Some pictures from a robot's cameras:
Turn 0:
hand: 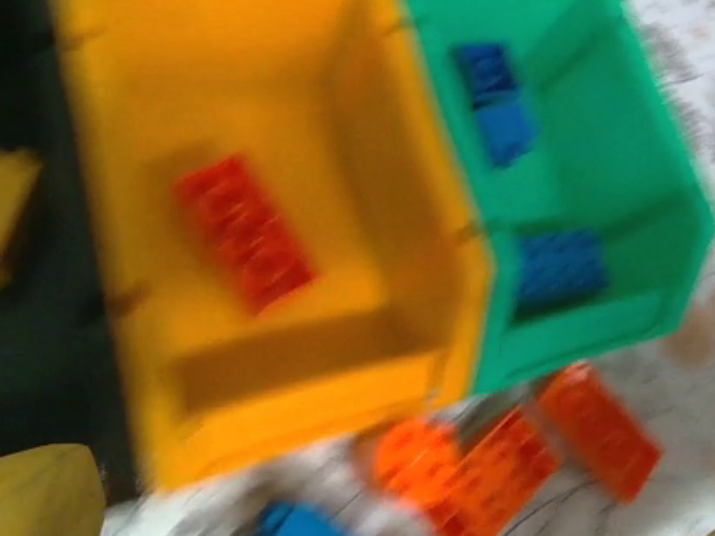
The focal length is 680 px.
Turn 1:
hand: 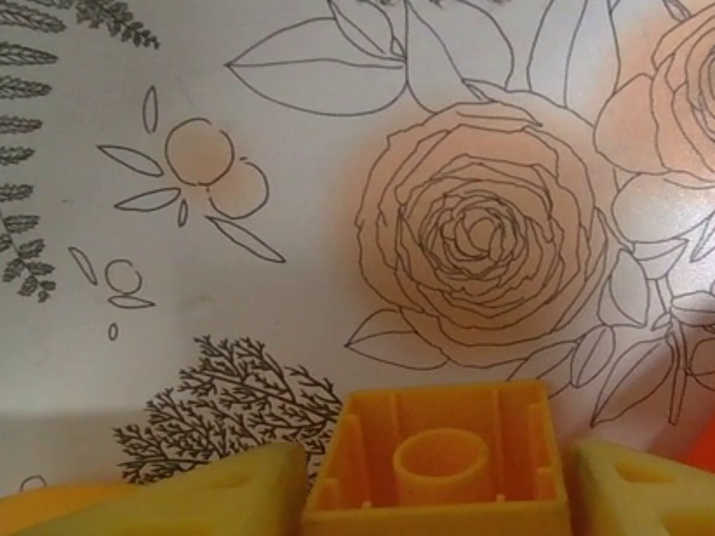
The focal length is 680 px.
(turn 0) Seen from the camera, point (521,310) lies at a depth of thirty-two centimetres.
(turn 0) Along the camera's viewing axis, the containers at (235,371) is twenty-eight centimetres out.
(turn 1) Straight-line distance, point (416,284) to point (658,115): four centimetres.
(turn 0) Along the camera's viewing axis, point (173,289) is twenty-eight centimetres out.
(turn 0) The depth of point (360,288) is thirty centimetres.
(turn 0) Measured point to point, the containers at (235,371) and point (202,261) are five centimetres apart.
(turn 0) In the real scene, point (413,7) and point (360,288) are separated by twelve centimetres, point to point.
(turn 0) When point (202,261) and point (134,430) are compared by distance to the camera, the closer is point (134,430).
